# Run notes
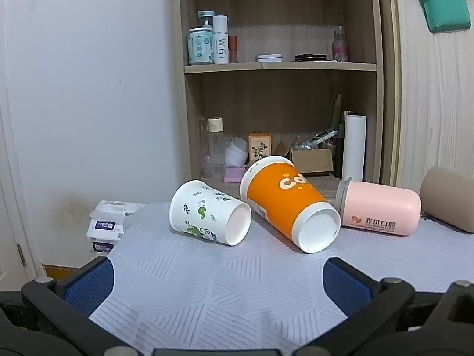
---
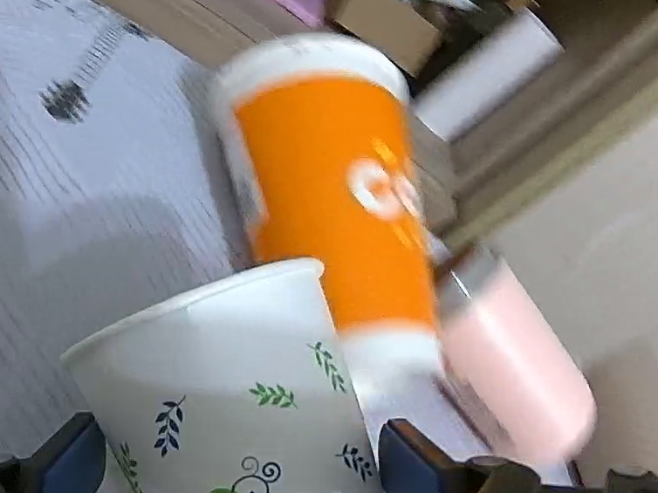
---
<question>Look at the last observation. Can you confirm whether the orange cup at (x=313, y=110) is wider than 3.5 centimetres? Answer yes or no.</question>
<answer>yes</answer>
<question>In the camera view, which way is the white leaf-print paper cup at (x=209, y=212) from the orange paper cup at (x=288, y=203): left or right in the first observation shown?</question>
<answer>left</answer>
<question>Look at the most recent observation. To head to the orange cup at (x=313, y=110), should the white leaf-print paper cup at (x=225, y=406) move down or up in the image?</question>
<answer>up</answer>
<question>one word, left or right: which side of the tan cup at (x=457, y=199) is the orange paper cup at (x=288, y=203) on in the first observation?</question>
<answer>left</answer>
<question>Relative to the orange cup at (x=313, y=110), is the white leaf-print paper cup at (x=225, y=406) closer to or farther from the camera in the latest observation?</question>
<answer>closer</answer>
